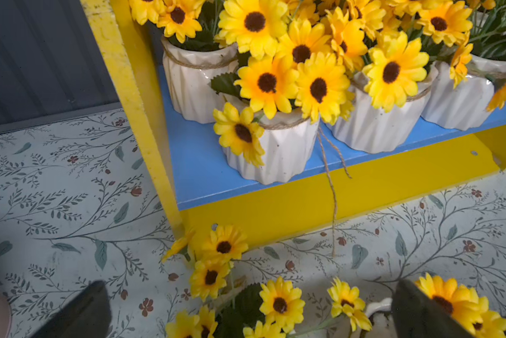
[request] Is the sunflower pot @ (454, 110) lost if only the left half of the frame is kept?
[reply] Yes.
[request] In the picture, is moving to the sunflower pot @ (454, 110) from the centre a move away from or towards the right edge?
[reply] Towards.
